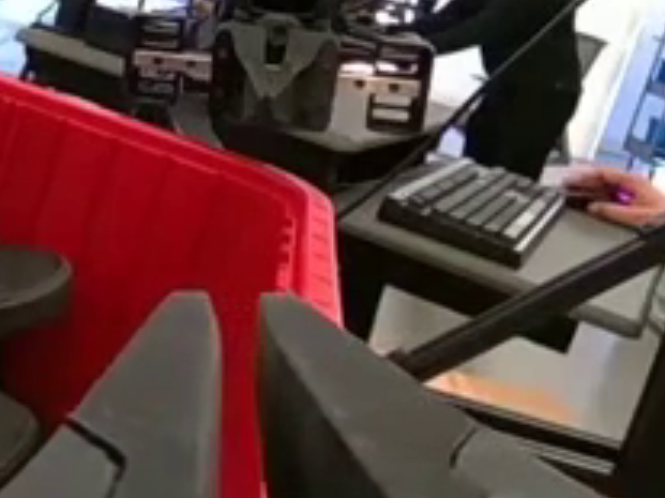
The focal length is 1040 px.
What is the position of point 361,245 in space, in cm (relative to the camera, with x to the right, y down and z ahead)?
(2.6, -0.5, 116.0)

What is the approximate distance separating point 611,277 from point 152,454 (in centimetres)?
76.7

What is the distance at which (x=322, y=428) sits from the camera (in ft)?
0.273

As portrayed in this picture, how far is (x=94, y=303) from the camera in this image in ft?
1.943

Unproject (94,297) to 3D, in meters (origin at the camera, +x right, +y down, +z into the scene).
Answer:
(-0.137, 0.028, 0.591)

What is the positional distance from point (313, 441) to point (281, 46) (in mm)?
541

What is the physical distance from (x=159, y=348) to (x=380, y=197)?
3.803ft

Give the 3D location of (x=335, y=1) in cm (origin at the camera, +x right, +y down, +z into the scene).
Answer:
(0.1, -15.1, 63.6)

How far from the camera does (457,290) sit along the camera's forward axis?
1141 millimetres

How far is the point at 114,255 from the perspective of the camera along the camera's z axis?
1.922 ft

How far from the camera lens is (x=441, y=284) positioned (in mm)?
1146

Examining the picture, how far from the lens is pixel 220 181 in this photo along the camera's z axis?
565 mm

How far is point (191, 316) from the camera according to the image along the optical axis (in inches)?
3.86

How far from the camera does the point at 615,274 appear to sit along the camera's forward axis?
80.7cm

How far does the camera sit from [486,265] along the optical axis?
1153 mm
